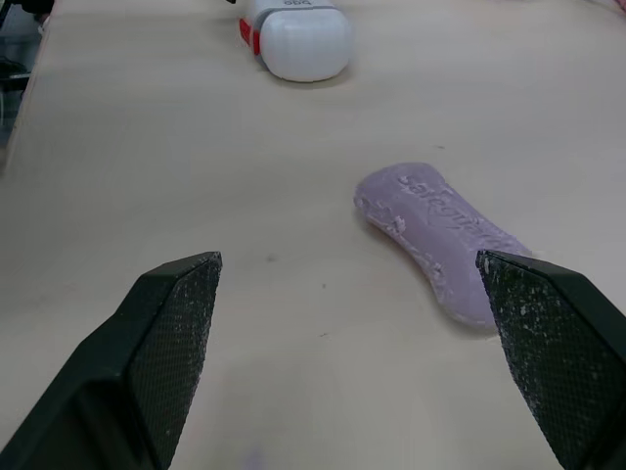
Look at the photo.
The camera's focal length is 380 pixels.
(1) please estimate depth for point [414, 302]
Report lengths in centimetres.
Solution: 16.5 cm, roughly.
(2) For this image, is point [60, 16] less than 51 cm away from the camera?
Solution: yes
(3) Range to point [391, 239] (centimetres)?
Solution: It's roughly 18.7 cm from the lens.
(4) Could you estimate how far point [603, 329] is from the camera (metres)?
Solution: It's about 0.062 m away.
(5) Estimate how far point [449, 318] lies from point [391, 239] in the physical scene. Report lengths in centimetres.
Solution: It's about 4.7 cm.
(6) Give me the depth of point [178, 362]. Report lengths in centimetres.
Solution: I'd estimate 7.2 cm.
